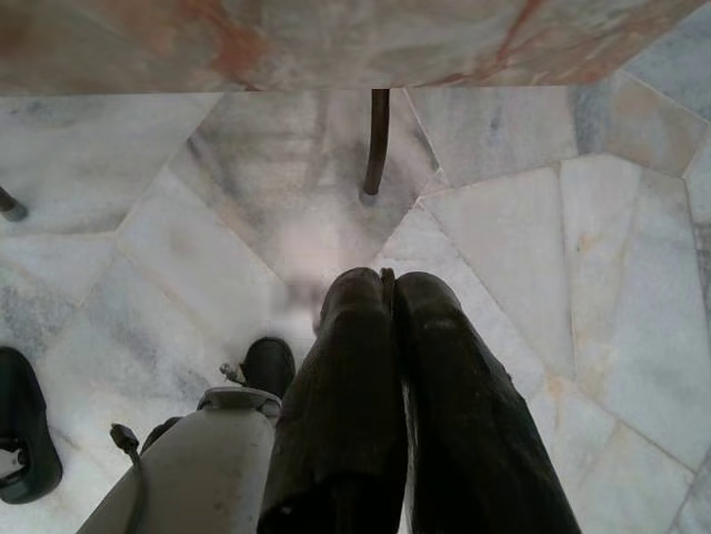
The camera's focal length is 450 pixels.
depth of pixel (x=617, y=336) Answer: approximately 708 mm
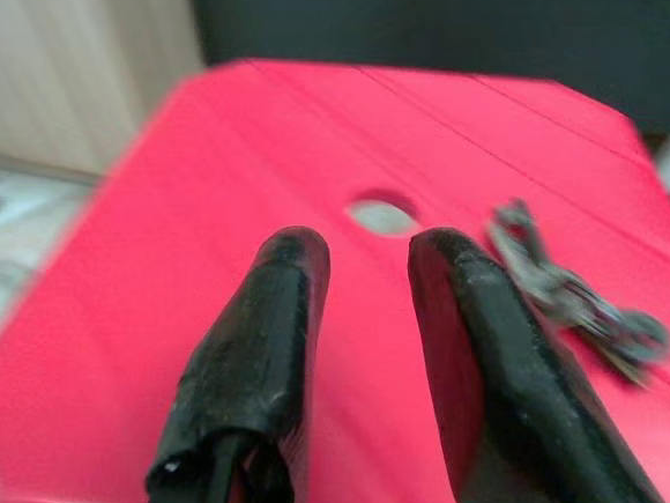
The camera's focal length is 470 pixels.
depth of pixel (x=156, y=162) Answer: approximately 233 mm
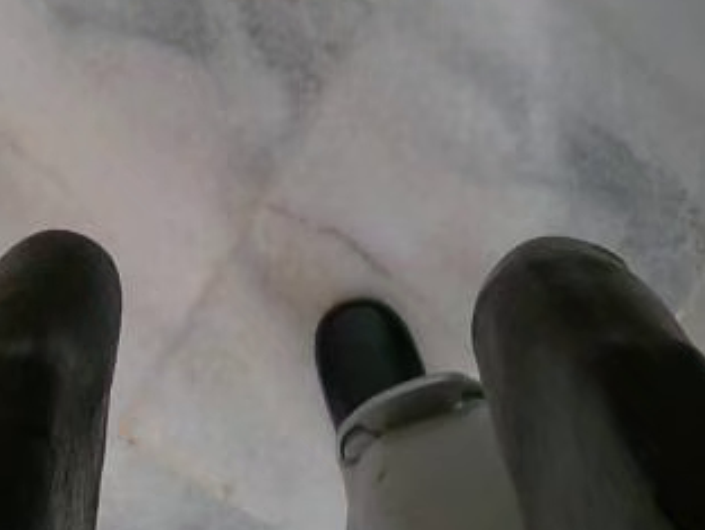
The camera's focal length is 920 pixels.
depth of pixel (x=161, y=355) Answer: approximately 637 mm
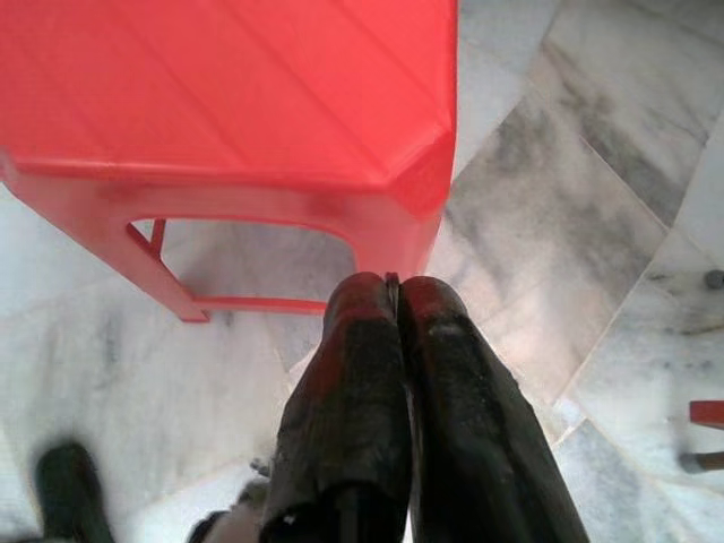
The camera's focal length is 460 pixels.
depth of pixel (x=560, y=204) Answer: approximately 709 mm
